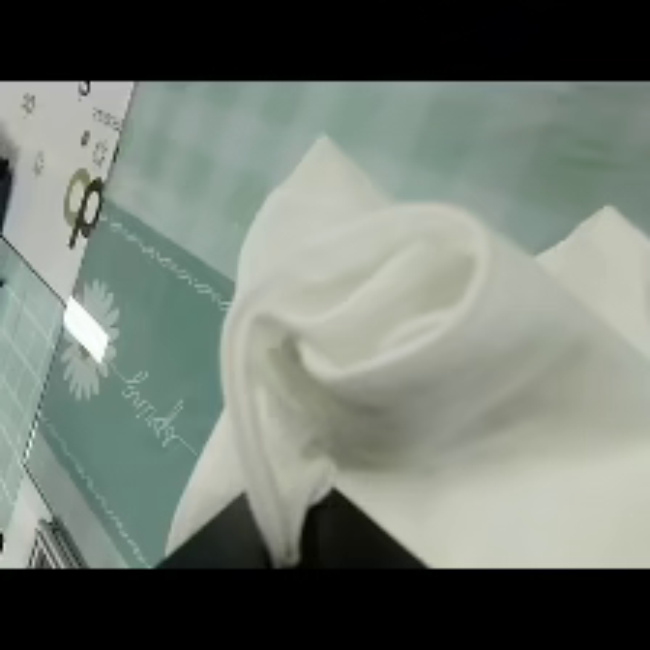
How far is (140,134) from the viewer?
2.081 feet

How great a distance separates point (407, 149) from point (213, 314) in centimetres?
20.1

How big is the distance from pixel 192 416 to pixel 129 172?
0.268m

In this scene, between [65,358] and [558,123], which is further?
[65,358]

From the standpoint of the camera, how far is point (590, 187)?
1.003 feet

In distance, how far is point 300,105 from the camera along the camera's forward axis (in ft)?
1.531

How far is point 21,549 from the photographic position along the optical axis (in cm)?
69.7

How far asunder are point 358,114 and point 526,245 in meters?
0.157

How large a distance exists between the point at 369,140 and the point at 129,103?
342mm

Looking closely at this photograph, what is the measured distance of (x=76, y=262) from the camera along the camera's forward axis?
708 millimetres

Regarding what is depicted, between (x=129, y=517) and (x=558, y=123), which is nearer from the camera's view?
(x=558, y=123)

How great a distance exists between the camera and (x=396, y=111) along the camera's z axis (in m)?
0.400

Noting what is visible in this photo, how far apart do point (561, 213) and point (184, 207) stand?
33.6cm

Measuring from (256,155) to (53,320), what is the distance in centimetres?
35.2

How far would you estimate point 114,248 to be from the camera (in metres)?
0.650

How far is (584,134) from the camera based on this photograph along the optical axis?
0.310 meters

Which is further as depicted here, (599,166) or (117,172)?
(117,172)

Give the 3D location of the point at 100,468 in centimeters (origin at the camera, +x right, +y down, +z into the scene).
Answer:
(-17.0, 10.1, 62.2)

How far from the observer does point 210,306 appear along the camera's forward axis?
0.522 m

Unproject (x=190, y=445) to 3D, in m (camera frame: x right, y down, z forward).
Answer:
(-0.072, 0.066, 0.522)

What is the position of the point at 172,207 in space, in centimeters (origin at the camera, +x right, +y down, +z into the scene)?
(-9.5, -13.4, 57.9)
